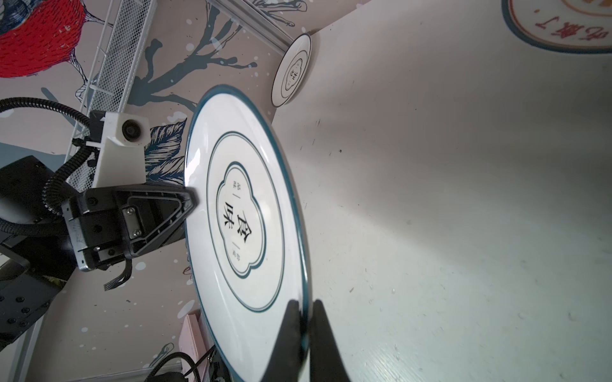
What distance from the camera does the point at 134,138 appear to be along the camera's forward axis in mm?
231

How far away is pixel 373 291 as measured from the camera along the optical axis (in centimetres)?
24.4

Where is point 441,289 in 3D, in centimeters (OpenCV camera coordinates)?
(12.3, 8.6, 19.3)

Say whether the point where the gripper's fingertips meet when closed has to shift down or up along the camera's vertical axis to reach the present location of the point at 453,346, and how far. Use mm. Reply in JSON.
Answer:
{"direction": "down", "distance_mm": 73}

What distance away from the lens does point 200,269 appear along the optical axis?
0.678 feet

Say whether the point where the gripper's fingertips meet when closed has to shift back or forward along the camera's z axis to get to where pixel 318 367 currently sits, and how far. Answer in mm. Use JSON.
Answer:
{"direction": "back", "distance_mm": 34}

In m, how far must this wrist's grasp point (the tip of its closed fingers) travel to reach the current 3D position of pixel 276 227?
0.038

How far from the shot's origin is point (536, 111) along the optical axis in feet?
0.561

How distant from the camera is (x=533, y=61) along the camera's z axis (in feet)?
0.589

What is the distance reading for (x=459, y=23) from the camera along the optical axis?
0.785ft

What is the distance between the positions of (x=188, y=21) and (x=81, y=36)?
211mm

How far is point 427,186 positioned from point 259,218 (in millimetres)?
184

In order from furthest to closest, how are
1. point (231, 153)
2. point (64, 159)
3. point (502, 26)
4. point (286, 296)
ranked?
point (64, 159), point (502, 26), point (231, 153), point (286, 296)

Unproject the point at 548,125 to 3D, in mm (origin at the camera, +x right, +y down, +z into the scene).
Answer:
(186, -45, 164)

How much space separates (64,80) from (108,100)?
0.093m

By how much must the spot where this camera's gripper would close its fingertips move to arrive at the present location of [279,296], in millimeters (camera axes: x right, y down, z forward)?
(-13, 5, 22)

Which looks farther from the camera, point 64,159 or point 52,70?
point 64,159

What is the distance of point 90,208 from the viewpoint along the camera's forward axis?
19.2 centimetres

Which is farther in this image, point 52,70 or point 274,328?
point 52,70

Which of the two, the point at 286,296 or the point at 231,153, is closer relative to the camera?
the point at 286,296

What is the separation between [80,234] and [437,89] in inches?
14.97

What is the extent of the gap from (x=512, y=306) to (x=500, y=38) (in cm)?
22.2

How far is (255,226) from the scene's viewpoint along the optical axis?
0.135 meters

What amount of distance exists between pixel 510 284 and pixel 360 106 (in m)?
0.260

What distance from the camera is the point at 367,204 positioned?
280 mm

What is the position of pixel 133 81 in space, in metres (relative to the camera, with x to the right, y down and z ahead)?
(-0.368, -0.214, 0.458)

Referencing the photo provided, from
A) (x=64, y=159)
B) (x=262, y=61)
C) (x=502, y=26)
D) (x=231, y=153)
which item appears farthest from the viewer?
(x=262, y=61)
